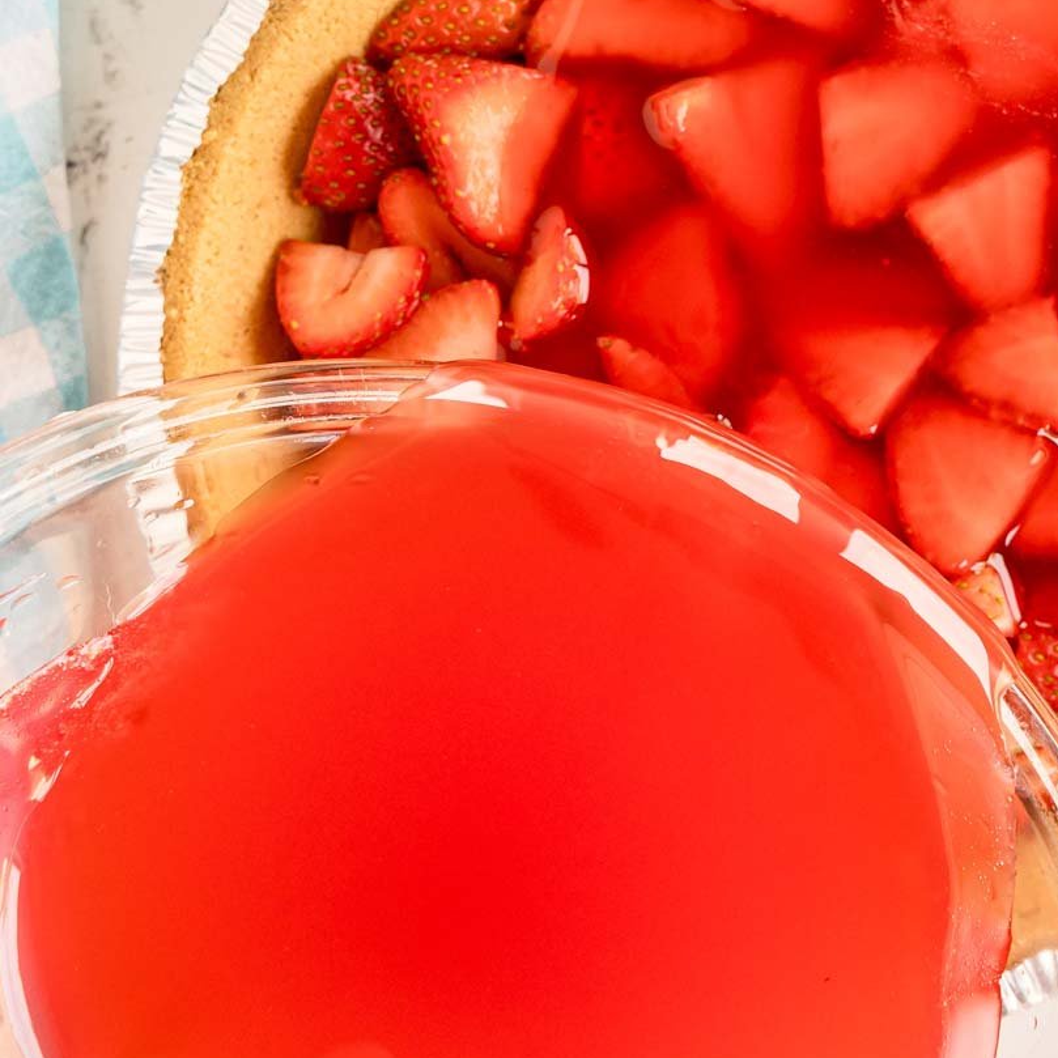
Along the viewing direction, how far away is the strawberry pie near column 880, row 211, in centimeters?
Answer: The strawberry pie near column 880, row 211 sits about 55.2 centimeters away.
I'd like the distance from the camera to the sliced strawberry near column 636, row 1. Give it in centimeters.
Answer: It's roughly 56.1 centimeters from the lens.
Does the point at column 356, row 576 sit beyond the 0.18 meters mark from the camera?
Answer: yep
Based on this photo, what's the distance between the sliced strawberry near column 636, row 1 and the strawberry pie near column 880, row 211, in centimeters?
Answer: Just about 5.5 centimeters.
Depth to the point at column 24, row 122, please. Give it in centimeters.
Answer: About 59.4 centimeters.
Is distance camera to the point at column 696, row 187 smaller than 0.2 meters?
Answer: nope
